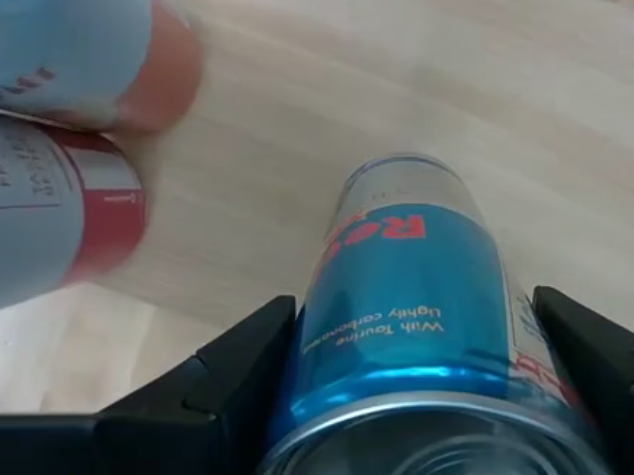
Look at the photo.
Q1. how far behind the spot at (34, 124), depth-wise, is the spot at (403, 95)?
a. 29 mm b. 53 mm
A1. b

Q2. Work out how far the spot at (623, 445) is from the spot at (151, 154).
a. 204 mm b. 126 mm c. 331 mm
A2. a

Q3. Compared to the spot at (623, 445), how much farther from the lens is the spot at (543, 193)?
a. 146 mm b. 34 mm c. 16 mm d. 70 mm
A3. a

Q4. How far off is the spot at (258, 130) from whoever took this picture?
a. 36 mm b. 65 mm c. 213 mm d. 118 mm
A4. c

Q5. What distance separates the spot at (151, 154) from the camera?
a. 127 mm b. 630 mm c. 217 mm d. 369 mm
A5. c

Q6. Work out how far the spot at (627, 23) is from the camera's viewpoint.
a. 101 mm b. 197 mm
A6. b

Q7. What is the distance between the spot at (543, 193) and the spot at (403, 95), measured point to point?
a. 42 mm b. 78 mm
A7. b

